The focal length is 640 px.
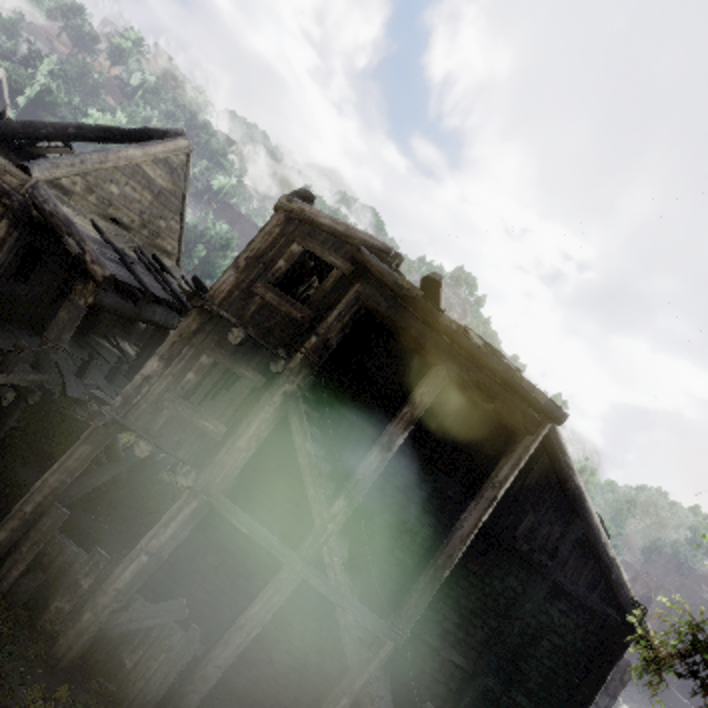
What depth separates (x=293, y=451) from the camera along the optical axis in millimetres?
14728

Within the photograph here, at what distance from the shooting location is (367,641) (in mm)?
11912

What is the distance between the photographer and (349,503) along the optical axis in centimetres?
1230

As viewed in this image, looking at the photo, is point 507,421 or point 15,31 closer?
point 507,421

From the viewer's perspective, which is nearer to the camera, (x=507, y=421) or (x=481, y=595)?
(x=507, y=421)

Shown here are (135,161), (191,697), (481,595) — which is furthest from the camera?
(135,161)

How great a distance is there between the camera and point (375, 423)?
14.7m

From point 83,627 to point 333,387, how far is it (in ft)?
22.7

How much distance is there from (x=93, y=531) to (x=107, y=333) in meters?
7.38

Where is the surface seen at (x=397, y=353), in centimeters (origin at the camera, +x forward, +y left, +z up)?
(1491, -105, -5)

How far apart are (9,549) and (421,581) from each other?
796cm

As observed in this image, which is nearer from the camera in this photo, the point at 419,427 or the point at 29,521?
the point at 29,521

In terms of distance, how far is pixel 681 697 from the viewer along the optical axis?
57592 millimetres

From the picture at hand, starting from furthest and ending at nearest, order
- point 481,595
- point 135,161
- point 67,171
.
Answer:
point 135,161, point 67,171, point 481,595

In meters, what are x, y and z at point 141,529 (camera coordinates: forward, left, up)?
(17.23, 5.61, -4.75)

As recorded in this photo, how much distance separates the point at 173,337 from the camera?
12.9 metres

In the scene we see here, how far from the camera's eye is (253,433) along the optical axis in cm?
1252

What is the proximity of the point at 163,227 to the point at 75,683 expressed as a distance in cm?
1312

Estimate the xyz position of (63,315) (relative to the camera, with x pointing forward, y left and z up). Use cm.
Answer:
(1418, 599, 71)

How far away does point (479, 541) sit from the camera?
14.4 metres

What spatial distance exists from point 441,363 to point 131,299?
315 inches

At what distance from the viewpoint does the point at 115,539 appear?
16.2 m

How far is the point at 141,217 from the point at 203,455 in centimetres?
911
